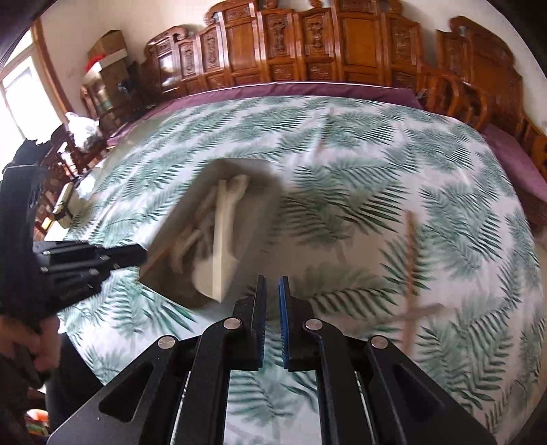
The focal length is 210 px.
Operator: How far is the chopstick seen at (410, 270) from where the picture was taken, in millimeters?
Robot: 204 millimeters
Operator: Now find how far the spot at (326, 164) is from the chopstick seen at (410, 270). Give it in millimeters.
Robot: 211 millimeters
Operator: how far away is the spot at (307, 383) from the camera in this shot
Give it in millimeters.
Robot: 161 millimeters
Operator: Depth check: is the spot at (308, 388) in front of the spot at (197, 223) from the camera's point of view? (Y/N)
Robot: Y
